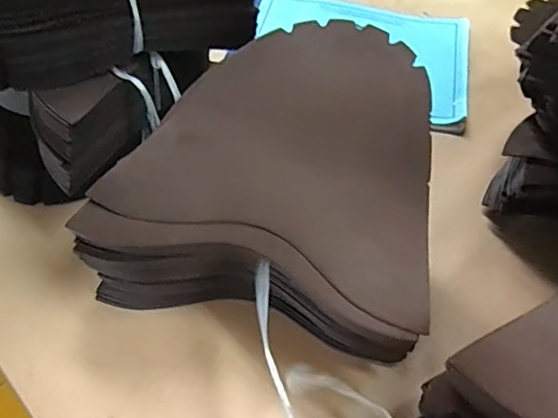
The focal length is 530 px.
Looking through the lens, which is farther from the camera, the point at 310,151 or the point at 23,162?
the point at 23,162

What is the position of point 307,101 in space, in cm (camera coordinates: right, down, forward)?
(2.3, -8.6, 42.8)

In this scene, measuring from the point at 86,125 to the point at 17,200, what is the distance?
6.28 inches

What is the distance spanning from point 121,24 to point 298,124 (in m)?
0.160

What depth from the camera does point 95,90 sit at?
438 mm

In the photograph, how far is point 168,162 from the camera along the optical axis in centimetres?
40.9

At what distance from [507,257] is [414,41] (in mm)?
320

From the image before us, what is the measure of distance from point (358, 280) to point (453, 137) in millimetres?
288

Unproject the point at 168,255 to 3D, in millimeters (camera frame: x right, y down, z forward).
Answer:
(-86, 36, 412)

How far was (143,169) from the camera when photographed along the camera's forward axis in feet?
1.326

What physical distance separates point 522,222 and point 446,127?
5.65 inches

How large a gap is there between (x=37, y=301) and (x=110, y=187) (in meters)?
0.146

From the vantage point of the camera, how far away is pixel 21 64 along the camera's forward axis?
1.371 ft

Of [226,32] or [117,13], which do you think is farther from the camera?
[226,32]

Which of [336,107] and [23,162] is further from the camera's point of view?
[23,162]

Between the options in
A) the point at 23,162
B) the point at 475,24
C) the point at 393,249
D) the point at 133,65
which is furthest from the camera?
the point at 475,24

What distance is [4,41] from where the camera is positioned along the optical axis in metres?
0.402

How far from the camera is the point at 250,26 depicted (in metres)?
0.501

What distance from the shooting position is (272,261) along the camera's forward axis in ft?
1.271

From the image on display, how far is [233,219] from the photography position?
1.330ft

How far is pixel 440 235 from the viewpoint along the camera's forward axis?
0.504m

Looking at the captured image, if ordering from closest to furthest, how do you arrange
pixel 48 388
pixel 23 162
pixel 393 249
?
1. pixel 393 249
2. pixel 48 388
3. pixel 23 162

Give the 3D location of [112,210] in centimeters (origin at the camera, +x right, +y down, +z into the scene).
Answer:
(-12.3, 0.1, 39.2)
